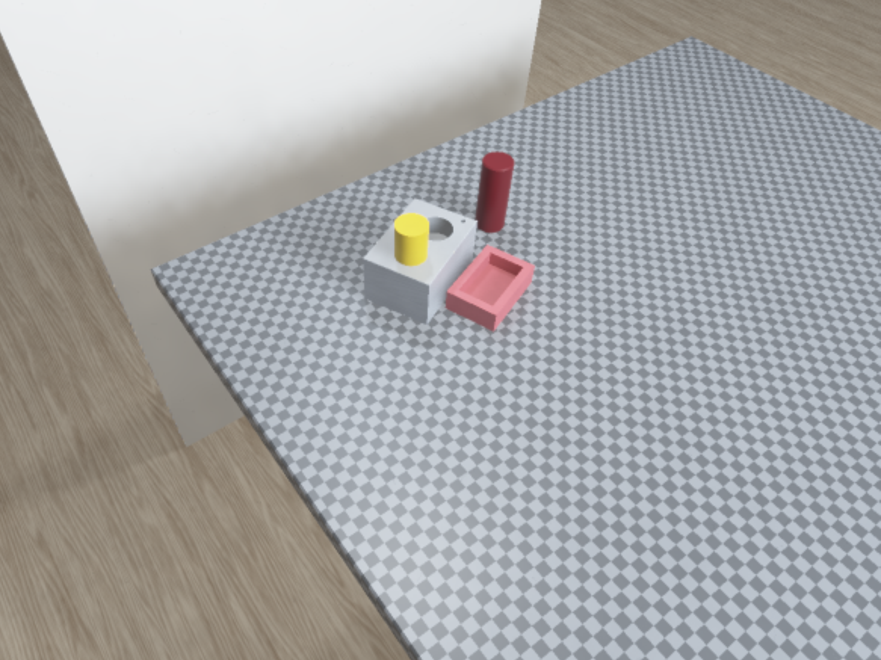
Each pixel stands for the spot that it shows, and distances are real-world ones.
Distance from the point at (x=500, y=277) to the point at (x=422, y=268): 10.4cm
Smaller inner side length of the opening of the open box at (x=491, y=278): 3.9cm
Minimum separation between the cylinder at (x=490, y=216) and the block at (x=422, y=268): 4.8cm
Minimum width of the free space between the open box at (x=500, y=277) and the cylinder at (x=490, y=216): 4.5cm
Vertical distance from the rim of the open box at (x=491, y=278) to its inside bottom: 1.6cm
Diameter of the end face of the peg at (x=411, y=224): 3.3cm
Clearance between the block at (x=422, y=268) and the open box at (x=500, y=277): 0.6cm
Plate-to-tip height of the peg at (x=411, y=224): 3.8cm
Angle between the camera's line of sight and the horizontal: 50 deg
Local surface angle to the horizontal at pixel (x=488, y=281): 0 deg
